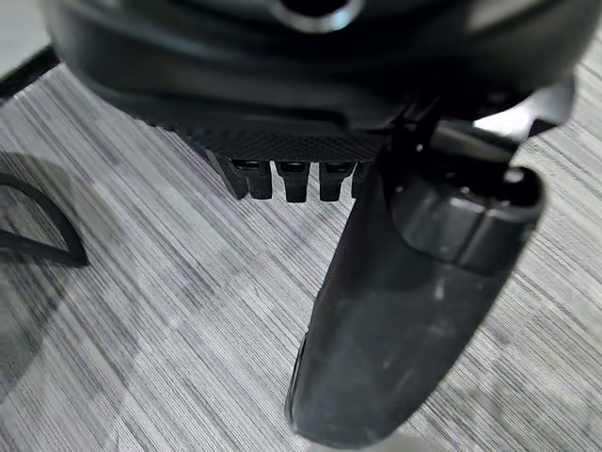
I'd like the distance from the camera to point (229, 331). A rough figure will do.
58 centimeters

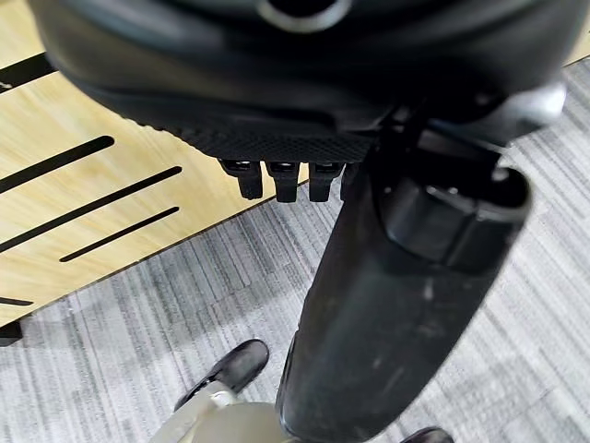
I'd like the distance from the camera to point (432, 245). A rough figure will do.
5 centimeters

